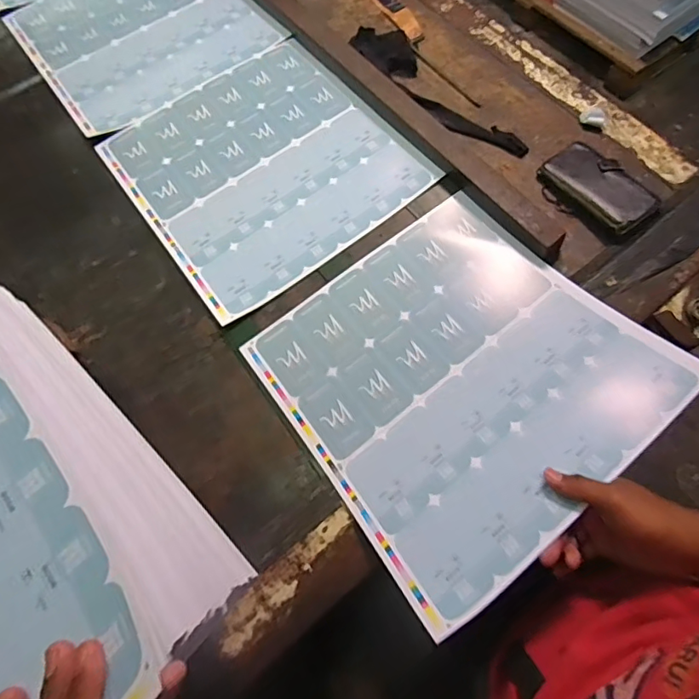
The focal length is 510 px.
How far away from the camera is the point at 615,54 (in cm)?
156.0

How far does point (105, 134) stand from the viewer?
816 mm

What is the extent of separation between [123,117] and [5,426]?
24.59 inches

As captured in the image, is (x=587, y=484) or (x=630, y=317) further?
(x=630, y=317)

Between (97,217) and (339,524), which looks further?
(97,217)

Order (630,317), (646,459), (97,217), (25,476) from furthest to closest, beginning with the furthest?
(646,459) > (97,217) > (630,317) > (25,476)

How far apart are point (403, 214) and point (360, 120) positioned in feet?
0.606

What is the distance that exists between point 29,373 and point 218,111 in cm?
53.9

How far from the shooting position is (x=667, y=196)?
2.001 feet

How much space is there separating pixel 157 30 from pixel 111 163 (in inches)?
11.51

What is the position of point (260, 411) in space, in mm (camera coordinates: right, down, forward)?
(-98, 68, 628)

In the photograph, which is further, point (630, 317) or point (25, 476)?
point (630, 317)

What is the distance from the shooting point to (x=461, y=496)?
50.9 cm

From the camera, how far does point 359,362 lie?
0.623m

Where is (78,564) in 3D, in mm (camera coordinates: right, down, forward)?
(-150, 119, 334)

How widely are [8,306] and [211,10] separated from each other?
0.684 meters

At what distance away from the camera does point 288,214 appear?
0.714 m

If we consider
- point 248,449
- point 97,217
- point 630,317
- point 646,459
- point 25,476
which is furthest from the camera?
point 646,459

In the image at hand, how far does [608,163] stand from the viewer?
24.89 inches

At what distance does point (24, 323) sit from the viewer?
495 mm

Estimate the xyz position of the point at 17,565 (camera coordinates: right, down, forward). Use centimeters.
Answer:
(-18.5, 12.0, 34.1)

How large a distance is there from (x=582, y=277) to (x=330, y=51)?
1.721ft

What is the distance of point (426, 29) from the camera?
0.799m
